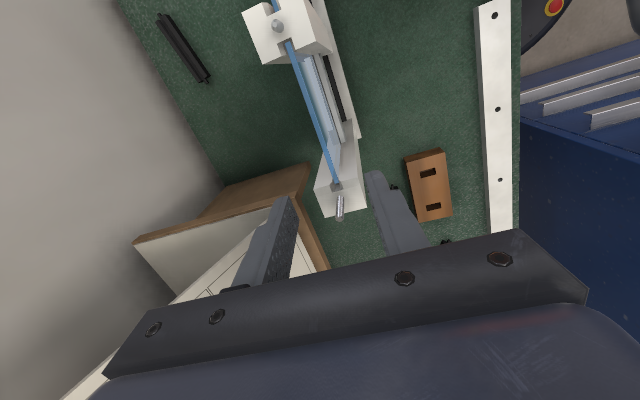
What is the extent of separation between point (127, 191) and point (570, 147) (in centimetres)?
82.1

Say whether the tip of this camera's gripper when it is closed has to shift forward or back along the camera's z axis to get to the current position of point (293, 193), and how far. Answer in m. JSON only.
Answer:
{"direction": "forward", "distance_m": 0.089}

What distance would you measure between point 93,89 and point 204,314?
1.268 ft

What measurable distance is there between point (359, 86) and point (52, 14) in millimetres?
385

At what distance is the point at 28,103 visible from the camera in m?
0.245

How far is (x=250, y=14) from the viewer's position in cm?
14.4

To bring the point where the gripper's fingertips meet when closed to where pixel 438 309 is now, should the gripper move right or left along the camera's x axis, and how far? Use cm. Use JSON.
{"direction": "right", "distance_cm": 1.7}

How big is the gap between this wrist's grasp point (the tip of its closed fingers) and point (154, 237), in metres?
0.233

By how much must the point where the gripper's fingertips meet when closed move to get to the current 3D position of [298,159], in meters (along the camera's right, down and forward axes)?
(-0.045, -0.072, 0.296)

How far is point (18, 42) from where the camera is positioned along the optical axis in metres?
0.250

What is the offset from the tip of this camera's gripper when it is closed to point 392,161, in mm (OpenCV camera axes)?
(122, -67, 281)

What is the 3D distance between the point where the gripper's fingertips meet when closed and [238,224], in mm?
137

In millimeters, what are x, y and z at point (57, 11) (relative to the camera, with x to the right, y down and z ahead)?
(-310, -223, 293)

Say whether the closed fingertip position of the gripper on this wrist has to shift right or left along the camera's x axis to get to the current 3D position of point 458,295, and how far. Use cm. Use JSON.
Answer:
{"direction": "right", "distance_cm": 2.2}

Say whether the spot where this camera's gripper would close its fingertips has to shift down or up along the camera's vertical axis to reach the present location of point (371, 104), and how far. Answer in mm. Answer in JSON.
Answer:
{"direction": "up", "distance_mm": 151}

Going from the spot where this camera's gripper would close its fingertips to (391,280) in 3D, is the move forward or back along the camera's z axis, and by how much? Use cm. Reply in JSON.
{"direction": "back", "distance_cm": 9.7}

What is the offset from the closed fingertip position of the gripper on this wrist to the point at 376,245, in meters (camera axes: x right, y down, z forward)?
(0.115, 0.099, 0.374)

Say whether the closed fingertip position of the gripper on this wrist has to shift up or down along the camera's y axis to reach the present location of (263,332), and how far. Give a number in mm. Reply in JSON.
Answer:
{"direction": "down", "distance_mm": 32}

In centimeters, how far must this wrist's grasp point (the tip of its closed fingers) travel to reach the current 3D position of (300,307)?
10.0

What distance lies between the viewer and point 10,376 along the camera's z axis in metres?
0.192
